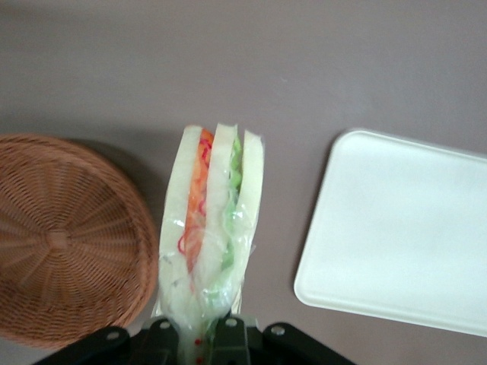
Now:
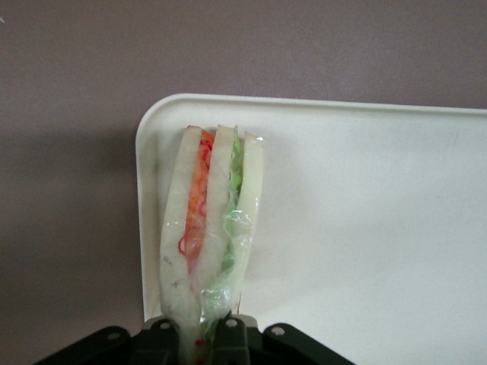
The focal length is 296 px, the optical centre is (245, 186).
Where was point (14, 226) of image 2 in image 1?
hidden
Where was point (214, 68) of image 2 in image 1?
[377, 122]
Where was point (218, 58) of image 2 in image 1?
[381, 117]
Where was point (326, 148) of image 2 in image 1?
[423, 172]
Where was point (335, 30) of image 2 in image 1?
[442, 114]
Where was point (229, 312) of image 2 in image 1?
on the gripper
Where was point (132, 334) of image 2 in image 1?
on the gripper
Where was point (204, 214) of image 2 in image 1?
moved
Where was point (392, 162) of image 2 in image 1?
[456, 186]
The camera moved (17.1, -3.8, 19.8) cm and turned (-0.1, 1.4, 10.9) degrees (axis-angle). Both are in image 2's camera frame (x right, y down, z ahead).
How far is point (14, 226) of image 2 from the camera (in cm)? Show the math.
Same point in image 1: hidden, so can't triangulate
Depth by eye ≈ 21.4 cm
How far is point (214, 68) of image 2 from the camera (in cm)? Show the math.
Same point in image 1: (377, 122)
Lens distortion: small
With the camera's turn undone = (377, 122) rotated by (0.1, -1.4, -10.9) degrees = (354, 99)
Disparity in x = 354 - 214 = 140 px
Pixels from centre = 354 - 245 = 109 px
Depth = (focal length · move right - pixels from centre · move ahead) / disparity = (296 · 17.1 - 109 · 19.8) / 140 = (5061.6 - 2158.2) / 140 = 2903.4 / 140 = 20.7 cm
